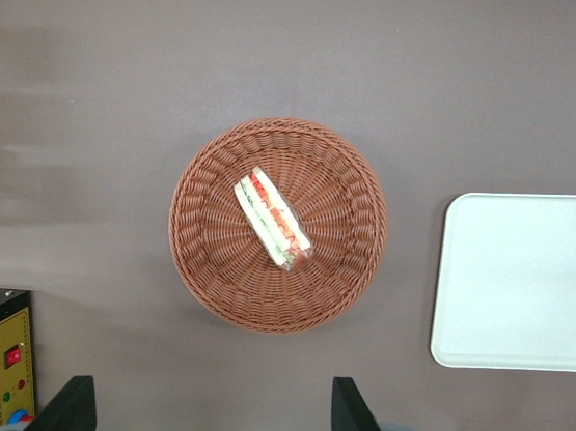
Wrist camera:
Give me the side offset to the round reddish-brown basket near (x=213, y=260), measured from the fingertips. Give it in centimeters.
left by 3.5 cm
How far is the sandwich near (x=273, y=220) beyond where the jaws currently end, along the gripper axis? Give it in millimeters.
344 mm
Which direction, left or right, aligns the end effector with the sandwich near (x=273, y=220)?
right
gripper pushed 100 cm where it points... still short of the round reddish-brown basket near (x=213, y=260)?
no
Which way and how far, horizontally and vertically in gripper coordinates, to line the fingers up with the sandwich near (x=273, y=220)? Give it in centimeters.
right by 4.7 cm, then up by 3.8 cm
